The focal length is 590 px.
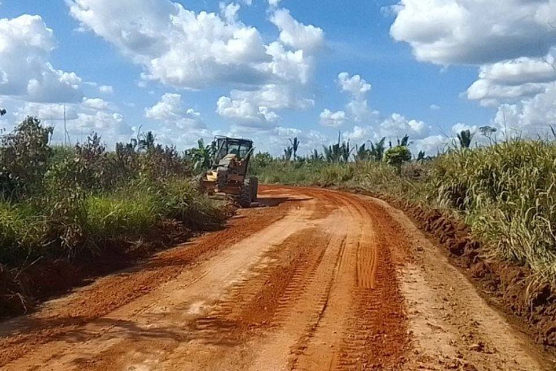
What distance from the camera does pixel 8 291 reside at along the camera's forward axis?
752 centimetres

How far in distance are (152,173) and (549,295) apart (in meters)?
10.6

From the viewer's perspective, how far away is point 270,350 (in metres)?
5.73

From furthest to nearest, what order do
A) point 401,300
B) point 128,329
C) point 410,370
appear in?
point 401,300 → point 128,329 → point 410,370

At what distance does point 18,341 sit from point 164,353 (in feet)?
5.52

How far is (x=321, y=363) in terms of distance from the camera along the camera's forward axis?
5430 mm

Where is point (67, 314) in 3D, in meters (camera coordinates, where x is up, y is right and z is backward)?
(-1.53, -2.51, -7.06)

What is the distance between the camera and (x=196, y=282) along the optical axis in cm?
855

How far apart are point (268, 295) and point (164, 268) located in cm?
264

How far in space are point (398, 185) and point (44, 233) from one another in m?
17.1

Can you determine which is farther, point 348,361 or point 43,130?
point 43,130

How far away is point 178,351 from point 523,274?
17.4 feet

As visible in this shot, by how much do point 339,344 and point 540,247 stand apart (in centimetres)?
427

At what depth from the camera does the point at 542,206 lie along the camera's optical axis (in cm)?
947

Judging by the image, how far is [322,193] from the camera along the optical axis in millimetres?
27109

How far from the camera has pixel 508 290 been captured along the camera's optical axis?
8320 millimetres

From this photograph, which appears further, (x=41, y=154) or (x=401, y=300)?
(x=41, y=154)

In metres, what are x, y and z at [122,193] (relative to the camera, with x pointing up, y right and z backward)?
(-0.19, -3.48, -13.26)

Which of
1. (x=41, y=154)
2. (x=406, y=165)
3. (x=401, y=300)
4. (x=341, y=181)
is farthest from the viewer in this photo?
(x=341, y=181)

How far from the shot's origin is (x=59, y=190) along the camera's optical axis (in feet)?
34.2

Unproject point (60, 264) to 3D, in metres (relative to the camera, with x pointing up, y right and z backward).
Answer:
(-1.19, -3.31, -9.02)

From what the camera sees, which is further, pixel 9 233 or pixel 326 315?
pixel 9 233

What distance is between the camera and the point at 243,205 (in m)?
21.2
